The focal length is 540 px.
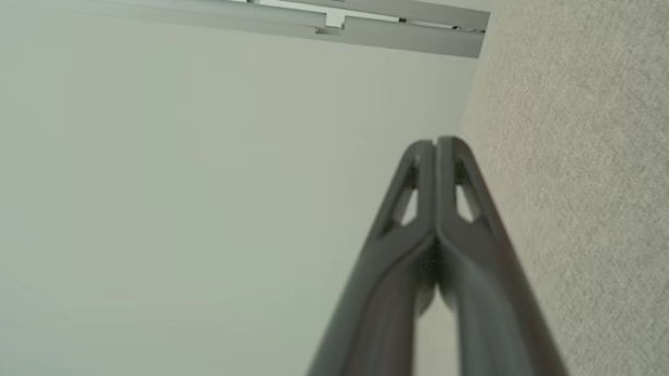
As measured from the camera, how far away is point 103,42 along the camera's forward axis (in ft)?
2.464

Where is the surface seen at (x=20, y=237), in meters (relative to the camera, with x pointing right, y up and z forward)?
(-0.503, -0.076, 0.965)

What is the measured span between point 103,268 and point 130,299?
8.8 centimetres

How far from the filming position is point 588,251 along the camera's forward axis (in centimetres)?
22.8

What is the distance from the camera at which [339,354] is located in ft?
0.215

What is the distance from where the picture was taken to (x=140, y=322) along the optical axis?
1.109 metres

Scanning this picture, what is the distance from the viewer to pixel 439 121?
2.715 ft

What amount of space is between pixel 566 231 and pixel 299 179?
67.7 centimetres

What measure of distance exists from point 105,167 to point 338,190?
358 mm

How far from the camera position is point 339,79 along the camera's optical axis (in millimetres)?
787

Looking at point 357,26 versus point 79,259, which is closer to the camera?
point 357,26

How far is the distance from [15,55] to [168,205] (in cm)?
31.0

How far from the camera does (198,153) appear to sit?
34.17 inches

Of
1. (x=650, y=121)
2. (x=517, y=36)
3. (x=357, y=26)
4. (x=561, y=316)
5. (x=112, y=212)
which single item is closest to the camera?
(x=650, y=121)

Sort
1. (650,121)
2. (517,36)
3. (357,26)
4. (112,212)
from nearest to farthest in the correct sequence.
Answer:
(650,121)
(517,36)
(357,26)
(112,212)

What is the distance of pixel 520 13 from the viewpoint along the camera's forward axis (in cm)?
32.3

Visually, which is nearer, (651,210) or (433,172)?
(433,172)

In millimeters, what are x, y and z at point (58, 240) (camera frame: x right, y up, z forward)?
(-446, -81, 968)

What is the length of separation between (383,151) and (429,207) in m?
0.786

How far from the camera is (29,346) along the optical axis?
113.9 cm

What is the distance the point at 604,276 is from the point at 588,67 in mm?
95

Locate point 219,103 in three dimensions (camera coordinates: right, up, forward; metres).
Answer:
(-0.166, 0.125, 0.813)

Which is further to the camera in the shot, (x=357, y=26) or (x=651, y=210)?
(x=357, y=26)
